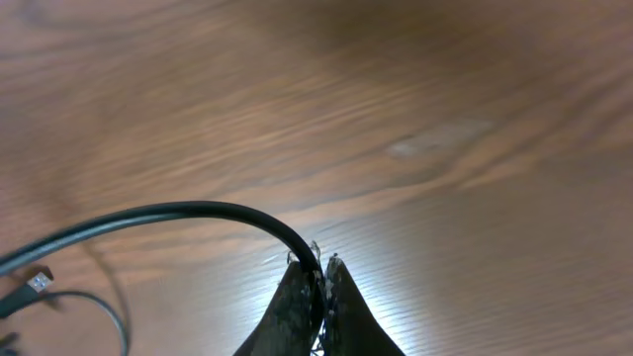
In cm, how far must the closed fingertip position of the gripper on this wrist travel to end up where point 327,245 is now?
17.3

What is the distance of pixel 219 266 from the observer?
27.3 cm

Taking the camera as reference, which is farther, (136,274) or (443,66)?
(136,274)

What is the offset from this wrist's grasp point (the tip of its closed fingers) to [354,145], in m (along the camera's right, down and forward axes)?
(0.033, -0.059, 0.163)

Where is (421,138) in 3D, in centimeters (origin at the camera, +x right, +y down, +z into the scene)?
(8.6, -3.0, 25.4)

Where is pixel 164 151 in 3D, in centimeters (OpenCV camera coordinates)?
(-12.5, -2.1, 26.9)

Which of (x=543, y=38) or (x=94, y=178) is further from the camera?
(x=94, y=178)

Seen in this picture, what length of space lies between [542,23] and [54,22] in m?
0.391

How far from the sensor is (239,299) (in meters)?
0.274

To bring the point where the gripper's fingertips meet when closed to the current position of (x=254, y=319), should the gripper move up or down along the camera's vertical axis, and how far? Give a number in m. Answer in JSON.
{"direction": "down", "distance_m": 0.088}

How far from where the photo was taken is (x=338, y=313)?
2.66 inches

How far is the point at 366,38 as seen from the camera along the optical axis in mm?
251

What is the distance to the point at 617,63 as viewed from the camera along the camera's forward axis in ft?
0.787

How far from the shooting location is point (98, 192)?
275mm

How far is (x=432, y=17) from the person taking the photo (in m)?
0.246

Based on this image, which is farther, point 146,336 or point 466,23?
point 146,336

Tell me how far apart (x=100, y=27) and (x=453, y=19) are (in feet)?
0.936

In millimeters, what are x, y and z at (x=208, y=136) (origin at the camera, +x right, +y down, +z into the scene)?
(-87, -33, 265)

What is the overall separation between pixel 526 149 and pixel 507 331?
5.87 inches

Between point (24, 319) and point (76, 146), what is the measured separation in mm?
168

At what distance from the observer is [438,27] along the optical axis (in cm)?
24.7

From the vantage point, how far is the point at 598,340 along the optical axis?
25.6cm

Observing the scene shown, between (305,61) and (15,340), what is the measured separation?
361 millimetres

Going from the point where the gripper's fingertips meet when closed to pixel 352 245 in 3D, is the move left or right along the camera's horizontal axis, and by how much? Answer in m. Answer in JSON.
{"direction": "right", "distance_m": 0.032}
